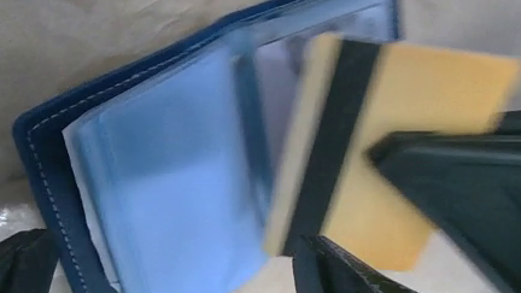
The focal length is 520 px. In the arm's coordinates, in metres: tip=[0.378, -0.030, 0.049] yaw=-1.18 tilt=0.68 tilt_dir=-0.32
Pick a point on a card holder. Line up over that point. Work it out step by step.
Card holder: pixel (136, 145)
Spot straight below the gripper: (154, 226)
Error right in the picture ≈ -0.006 m
Error up in the picture ≈ 0.027 m
Picture right, in the arm's axes = (cos(yaw), sin(yaw)) = (cos(-1.18), sin(-1.18)) = (0.381, -0.925)
Picture up, in the arm's axes = (-sin(yaw), cos(yaw)) = (0.925, 0.381)
Move = error right × picture right + error up × picture up = -0.006 × (0.381, -0.925) + 0.027 × (0.925, 0.381) = (0.023, 0.016) m
New position = tip + move = (0.378, -0.030) + (0.023, 0.016) = (0.401, -0.014) m
Distance to move = √(0.023² + 0.016²) = 0.028 m
Lined up already (within 0.02 m)? 0.028 ≥ 0.02, so no
